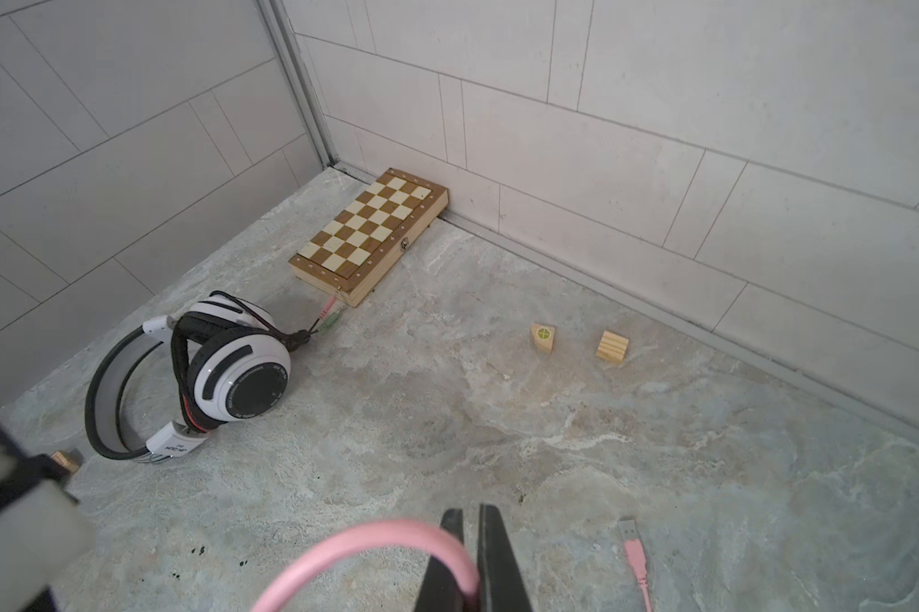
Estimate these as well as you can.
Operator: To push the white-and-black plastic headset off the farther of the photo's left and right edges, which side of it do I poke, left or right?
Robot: Left.
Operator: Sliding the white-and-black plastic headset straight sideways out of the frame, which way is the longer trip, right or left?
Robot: Right.
